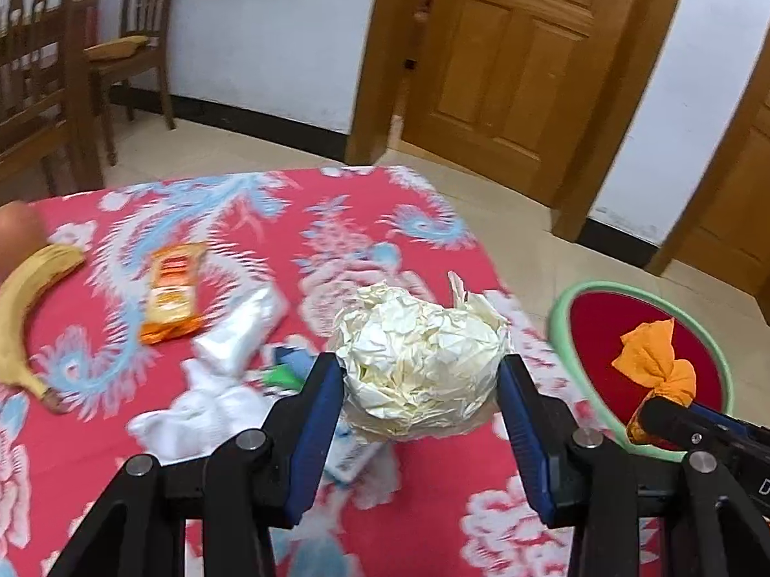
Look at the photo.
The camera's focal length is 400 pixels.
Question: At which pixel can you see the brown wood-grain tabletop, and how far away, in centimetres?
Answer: not in this picture

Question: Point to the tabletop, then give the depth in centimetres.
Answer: x=428, y=511, 20.2 centimeters

